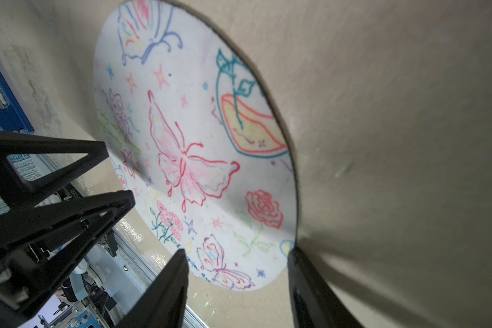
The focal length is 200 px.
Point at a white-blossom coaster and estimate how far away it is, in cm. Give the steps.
Location: (196, 142)
Edges: (130, 0), (260, 287)
Size in the image = √((260 − 130)² + (287 − 0)²) = 315 px
Actual size ≈ 16.2 cm
Depth = focal length × actual size / size in the image = 200 × 16.2 / 315 = 10.3 cm
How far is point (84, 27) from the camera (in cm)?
12.3
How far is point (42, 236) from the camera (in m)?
0.11
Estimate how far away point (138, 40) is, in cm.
9.7
